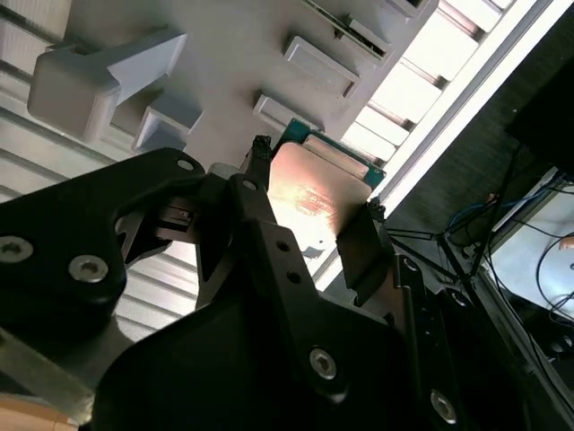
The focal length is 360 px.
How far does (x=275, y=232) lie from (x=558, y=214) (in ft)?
4.642

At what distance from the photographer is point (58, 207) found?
0.071m

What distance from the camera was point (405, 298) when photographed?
0.315 ft

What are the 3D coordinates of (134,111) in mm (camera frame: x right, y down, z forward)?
(-122, -83, 288)

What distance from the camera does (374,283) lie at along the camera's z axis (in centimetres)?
12.4

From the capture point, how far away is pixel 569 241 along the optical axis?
1225 mm

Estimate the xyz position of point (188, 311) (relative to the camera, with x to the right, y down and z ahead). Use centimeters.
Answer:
(-11.5, 11.5, 42.2)

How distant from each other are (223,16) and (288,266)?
230 mm

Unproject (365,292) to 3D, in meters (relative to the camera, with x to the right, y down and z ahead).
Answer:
(0.028, 0.028, 0.126)

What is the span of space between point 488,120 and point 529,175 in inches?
10.34

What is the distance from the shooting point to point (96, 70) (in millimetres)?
145

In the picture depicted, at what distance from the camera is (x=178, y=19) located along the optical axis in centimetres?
25.0

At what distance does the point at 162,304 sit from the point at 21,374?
38.2 cm

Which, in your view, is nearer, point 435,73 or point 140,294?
point 435,73

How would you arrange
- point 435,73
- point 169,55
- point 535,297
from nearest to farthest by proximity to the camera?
1. point 169,55
2. point 435,73
3. point 535,297

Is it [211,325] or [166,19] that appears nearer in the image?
[211,325]

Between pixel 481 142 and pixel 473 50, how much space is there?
107.2 cm

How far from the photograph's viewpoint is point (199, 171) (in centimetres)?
10.6

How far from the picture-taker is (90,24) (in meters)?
0.253

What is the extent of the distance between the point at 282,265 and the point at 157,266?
33.9 centimetres

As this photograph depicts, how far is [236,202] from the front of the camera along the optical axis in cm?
9.8

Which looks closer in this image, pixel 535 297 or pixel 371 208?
pixel 371 208

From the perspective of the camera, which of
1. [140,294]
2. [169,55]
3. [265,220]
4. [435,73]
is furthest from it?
[140,294]
